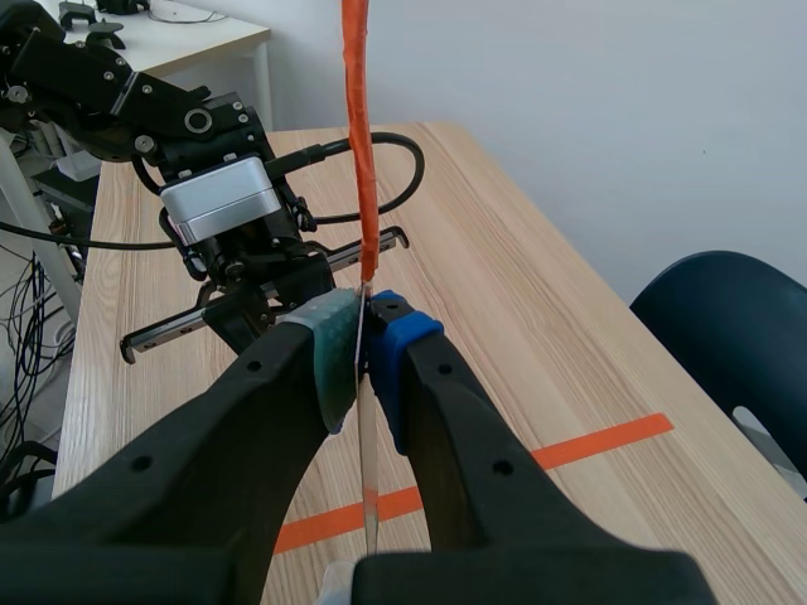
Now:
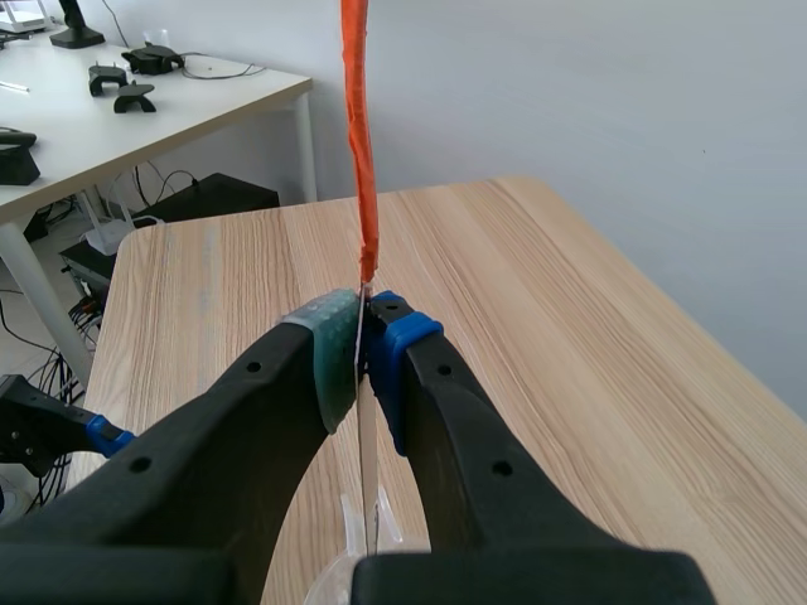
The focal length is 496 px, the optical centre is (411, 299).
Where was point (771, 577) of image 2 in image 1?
[563, 373]
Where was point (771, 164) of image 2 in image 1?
[640, 120]
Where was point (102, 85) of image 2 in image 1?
[72, 20]
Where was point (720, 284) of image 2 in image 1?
[607, 221]
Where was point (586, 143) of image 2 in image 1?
[503, 98]
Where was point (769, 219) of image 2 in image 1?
[640, 167]
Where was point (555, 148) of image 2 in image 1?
[479, 101]
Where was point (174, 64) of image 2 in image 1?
[140, 7]
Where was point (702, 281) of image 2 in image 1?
[594, 219]
